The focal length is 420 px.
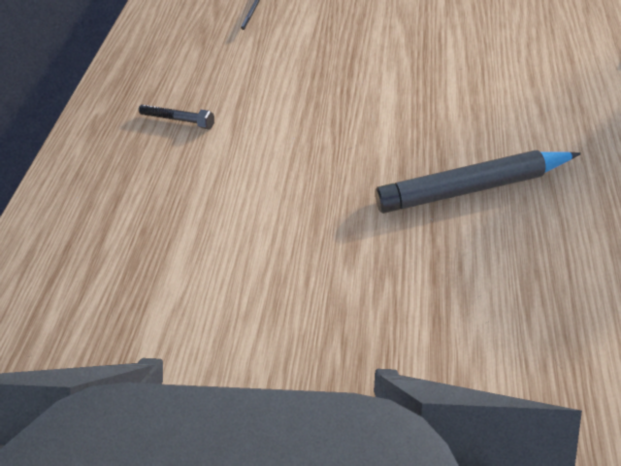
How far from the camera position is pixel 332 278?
0.598 ft

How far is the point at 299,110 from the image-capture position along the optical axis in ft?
0.772

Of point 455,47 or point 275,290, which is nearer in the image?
point 275,290

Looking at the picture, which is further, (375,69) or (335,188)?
(375,69)

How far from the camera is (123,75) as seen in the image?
27.0 centimetres

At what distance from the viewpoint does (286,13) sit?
0.282 metres

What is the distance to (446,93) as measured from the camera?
0.228 metres

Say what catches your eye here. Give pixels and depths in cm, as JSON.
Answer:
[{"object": "bolt", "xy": [198, 118], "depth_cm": 23.0}, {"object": "marker", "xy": [468, 179], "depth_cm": 18.5}]

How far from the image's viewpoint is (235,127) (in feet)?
0.770

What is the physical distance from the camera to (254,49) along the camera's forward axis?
267 millimetres

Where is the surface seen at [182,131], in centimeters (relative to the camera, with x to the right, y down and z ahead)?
(-7.2, -5.7, 23.8)

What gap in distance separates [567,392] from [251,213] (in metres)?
0.147

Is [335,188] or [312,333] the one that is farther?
[335,188]

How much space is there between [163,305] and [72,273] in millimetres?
52

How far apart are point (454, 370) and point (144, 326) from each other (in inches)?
5.04

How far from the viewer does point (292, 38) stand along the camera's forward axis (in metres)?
0.268

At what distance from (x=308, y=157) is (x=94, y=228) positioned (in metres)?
0.113

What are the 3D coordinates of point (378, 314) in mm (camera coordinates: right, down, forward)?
(28, 33, 172)
